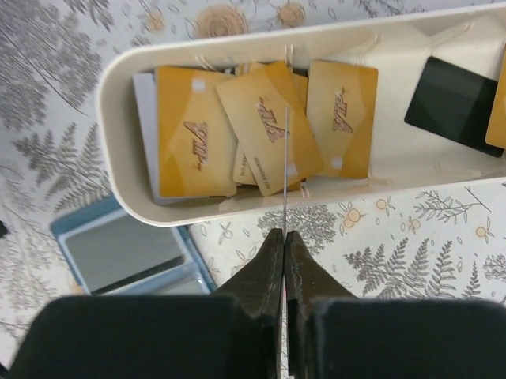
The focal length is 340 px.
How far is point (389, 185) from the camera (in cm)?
24.2
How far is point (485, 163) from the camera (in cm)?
27.6
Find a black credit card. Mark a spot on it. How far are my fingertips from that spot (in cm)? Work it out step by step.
Where the fingertips would meet: at (285, 235), depth ≈ 14.9 cm
Black credit card: at (455, 94), depth ≈ 26.6 cm
Forward = object depth - fingertip depth = 26.6 - 14.9 = 11.7 cm
Right of the fingertips ≈ 13.2 cm
Down from the fingertips ≈ -9.6 cm
Straight-line distance = √(forward² + right² + down²) = √(11.7² + 13.2² + (-9.6)²) = 20.1 cm
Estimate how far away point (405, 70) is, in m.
0.265
